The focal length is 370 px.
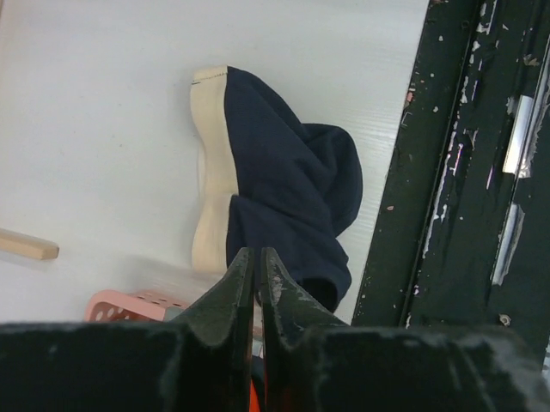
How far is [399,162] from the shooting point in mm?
355

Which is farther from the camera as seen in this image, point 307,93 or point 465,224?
point 307,93

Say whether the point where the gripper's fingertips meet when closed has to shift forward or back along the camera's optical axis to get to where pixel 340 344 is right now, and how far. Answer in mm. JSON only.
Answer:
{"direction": "back", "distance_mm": 116}

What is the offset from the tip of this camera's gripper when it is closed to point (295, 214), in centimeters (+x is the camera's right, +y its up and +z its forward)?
(2.4, 1.2, 16.9)

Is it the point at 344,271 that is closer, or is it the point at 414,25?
the point at 344,271

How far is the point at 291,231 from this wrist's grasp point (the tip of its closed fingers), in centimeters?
16.0

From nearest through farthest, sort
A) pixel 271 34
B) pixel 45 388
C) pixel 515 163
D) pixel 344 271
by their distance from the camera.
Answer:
1. pixel 45 388
2. pixel 344 271
3. pixel 515 163
4. pixel 271 34

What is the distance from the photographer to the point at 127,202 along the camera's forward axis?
0.380 metres

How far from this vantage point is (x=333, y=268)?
0.295 metres

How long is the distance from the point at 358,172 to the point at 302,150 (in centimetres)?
6.1

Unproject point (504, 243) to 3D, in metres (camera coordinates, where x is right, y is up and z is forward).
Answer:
(0.199, -0.033, 0.328)

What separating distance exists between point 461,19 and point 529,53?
68 millimetres

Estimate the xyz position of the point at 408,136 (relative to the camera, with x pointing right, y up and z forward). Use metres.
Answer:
(0.126, 0.066, 0.355)

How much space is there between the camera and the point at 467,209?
0.336m

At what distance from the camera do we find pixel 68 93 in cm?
39.4

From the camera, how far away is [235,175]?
13.79 inches

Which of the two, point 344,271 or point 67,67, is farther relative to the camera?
point 67,67

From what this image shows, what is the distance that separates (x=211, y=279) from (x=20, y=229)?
8.82 inches

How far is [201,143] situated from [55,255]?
198 mm

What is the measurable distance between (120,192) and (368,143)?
254 millimetres

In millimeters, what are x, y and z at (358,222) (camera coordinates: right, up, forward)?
(78, -16, 351)

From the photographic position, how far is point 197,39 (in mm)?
378

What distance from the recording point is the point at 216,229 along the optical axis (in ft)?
1.121

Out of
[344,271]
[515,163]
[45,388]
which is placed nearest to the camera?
[45,388]

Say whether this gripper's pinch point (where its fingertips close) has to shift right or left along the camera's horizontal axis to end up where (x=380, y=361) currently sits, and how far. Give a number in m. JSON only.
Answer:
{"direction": "right", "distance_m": 0.016}

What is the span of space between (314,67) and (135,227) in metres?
0.241

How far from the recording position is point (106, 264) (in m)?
0.380
